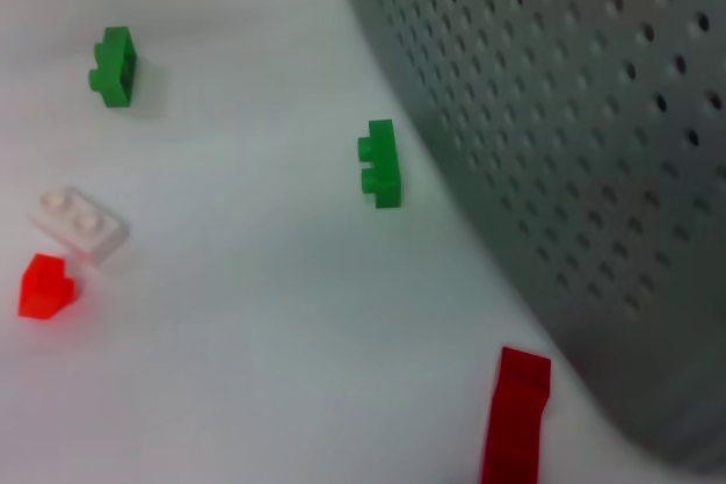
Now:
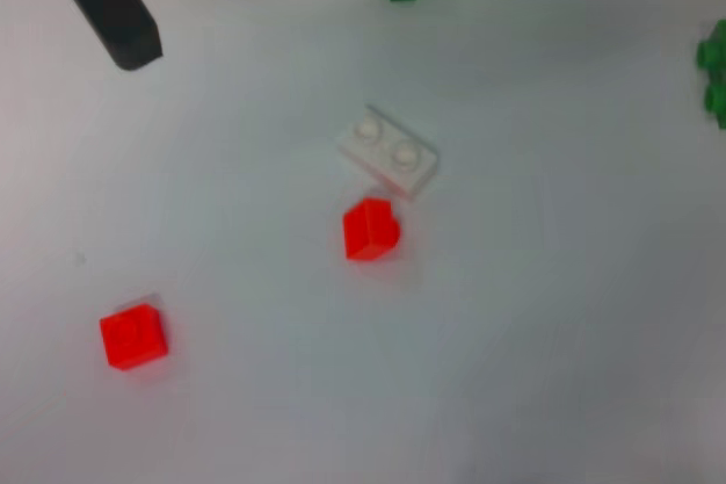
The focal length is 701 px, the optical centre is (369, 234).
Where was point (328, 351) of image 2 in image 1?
out of view
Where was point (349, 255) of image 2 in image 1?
[21, 313]
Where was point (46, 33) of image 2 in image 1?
out of view
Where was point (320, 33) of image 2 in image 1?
[36, 129]
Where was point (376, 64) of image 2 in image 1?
[83, 154]
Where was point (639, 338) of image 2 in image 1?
[289, 380]
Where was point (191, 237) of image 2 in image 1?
out of view
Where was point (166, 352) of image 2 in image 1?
out of view
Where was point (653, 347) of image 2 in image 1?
[300, 388]
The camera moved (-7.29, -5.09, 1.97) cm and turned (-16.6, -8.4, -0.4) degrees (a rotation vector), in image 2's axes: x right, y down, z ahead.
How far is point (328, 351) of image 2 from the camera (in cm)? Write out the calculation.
Match in image 1: out of view, so can't triangulate
Depth ≈ 21.8 cm
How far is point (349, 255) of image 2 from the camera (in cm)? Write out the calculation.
Match in image 1: (21, 313)
Lens distortion: small
Without the rotation = (21, 313) rotated by (16.6, 8.4, 0.4) degrees = (139, 107)
Shift in x = 139 - 349 = -210 px
Pixels from centre = 139 - 369 = -230 px
Depth = (focal length · move right - pixels from centre · move ahead) / shift = (701 · (-7.29) - (-230) · 1.97) / (-210) = (-5110.29 - (-453.1)) / (-210) = -4657.19 / (-210) = 22.2 cm
